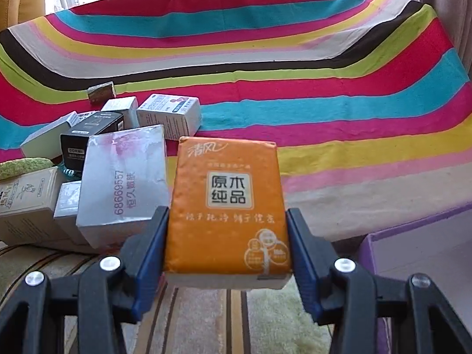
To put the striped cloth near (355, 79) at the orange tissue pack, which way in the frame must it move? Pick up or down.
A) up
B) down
B

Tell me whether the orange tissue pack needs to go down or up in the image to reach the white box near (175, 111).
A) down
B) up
B

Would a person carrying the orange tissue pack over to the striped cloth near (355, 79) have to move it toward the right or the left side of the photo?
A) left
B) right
B

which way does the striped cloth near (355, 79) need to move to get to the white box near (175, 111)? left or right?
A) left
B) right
A

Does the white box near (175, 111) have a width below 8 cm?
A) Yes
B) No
A

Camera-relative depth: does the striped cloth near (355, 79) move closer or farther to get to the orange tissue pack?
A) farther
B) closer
B

